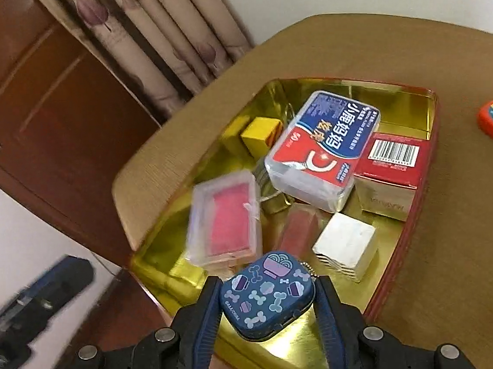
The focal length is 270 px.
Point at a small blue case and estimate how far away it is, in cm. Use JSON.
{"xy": [267, 300], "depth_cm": 10.2}
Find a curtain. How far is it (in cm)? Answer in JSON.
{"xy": [148, 3], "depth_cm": 62.7}
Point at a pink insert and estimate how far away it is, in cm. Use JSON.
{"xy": [226, 219], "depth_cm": 20.0}
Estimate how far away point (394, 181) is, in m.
0.154
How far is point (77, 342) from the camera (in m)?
1.145
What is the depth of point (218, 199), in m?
0.214
